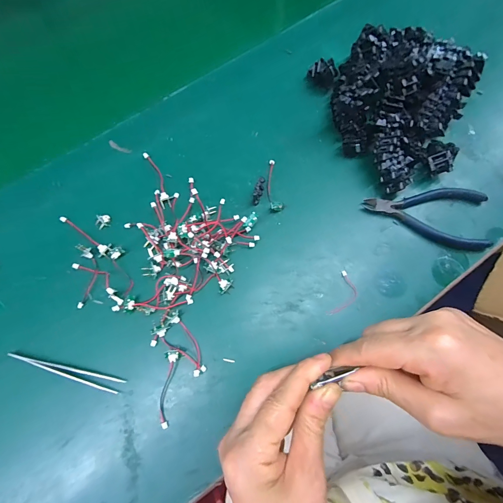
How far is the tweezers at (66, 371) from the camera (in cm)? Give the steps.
Opposite edges: (13, 352), (122, 383)
Physical size parallel to the image plane ≈ 9.6 cm
Apparent size = sqrt((122 - 13)^2 + (383 - 352)^2) = 113 px
Focal length ≈ 310 px
Depth = focal length * physical size / apparent size = 310 * 9.6 / 113 = 26.3 cm
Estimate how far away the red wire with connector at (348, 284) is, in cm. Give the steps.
Opposite edges: (345, 270), (332, 314)
Physical size parallel to the image plane ≈ 4.2 cm
Apparent size = sqrt((345 - 332)^2 + (314 - 270)^2) = 46 px
Depth = focal length * physical size / apparent size = 310 * 4.2 / 46 = 28.3 cm
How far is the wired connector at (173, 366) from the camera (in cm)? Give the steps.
Opposite edges: (174, 349), (162, 429)
Physical size parallel to the image plane ≈ 6.7 cm
Apparent size = sqrt((174 - 162)^2 + (429 - 349)^2) = 81 px
Depth = focal length * physical size / apparent size = 310 * 6.7 / 81 = 25.6 cm
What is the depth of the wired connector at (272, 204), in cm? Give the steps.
Opposite edges: (269, 160), (280, 212)
Physical size parallel to the image plane ≈ 5.4 cm
Apparent size = sqrt((280 - 269)^2 + (212 - 160)^2) = 53 px
Depth = focal length * physical size / apparent size = 310 * 5.4 / 53 = 31.6 cm
